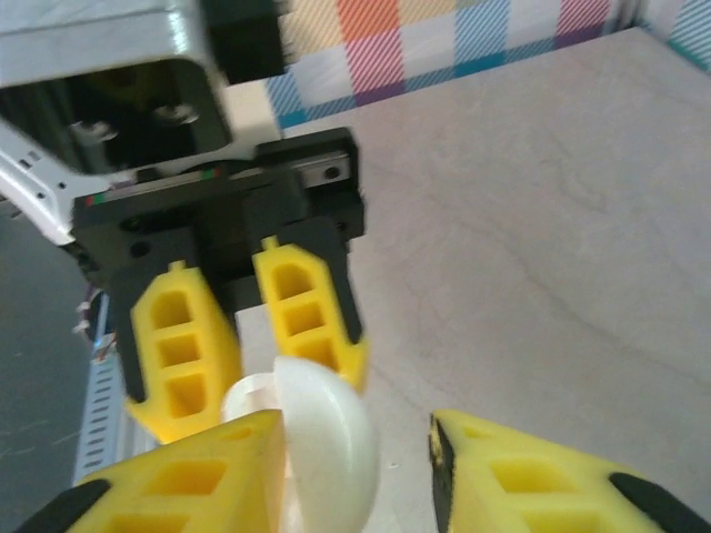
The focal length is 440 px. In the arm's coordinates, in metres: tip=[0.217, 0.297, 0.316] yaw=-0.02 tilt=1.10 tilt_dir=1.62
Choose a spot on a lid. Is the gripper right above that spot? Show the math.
Lid: at (324, 444)
Spot straight below the gripper: (357, 432)
Offset right in the picture ≈ -0.007 m
Offset up in the picture ≈ -0.002 m
Picture right, in the arm's axes = (cos(yaw), sin(yaw)) = (cos(-0.02), sin(-0.02)) = (1.000, -0.020)
Picture up, in the arm's axes = (-sin(yaw), cos(yaw)) = (0.020, 1.000)
Move = offset right · picture right + offset up · picture up = -0.007 · (1.000, -0.020) + (-0.002) · (0.020, 1.000) = (-0.007, -0.002) m
New position = tip + move = (0.217, 0.297) + (-0.007, -0.002) = (0.210, 0.295) m
Length of the move = √((-0.007)² + (-0.002)²) = 0.007 m
Lined up (within 0.02 m)? 0.007 < 0.02, so yes
